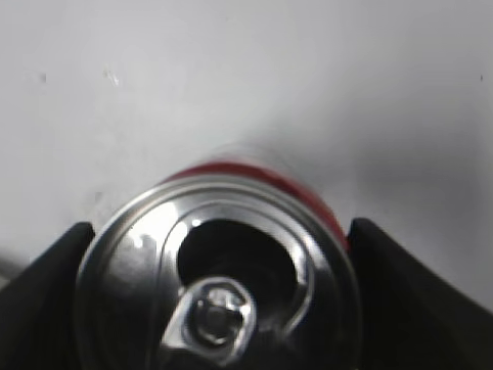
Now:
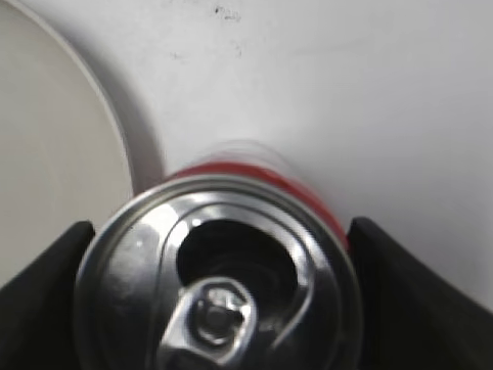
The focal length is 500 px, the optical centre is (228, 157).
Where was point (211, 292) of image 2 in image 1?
moved
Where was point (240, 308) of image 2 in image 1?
moved
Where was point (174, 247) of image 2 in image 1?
moved
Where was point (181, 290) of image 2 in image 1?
moved
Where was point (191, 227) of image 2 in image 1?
moved
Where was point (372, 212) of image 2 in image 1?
out of view
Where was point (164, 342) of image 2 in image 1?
moved
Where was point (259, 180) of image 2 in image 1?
moved
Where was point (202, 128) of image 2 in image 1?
hidden
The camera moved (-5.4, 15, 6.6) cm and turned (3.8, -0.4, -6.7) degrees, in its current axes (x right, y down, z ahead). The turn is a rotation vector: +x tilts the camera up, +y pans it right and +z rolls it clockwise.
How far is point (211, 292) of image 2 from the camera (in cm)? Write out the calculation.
Same point in image 1: it moved, so can't triangulate
Depth by eye ≈ 8.7 cm
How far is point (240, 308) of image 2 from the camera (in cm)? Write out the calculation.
Same point in image 1: it moved, so can't triangulate
Depth by eye ≈ 8.6 cm
